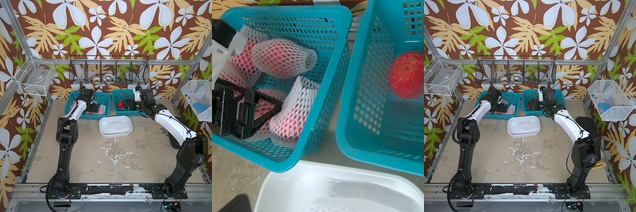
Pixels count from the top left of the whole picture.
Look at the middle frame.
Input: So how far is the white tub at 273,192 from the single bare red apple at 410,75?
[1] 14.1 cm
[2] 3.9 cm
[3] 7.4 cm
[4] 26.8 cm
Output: [4]
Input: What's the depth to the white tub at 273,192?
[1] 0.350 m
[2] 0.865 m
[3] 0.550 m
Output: [1]
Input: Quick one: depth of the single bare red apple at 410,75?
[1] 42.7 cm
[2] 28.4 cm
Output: [2]
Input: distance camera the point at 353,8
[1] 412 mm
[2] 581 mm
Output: [1]
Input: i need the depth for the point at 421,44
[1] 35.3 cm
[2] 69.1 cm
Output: [1]
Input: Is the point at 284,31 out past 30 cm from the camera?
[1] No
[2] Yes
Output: [2]
